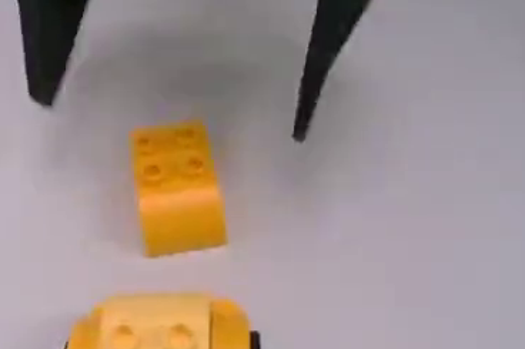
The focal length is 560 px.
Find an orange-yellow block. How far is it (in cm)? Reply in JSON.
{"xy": [177, 191], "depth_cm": 21.2}
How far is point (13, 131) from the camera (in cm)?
26.7
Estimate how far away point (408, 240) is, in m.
0.216
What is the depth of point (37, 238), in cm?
23.0
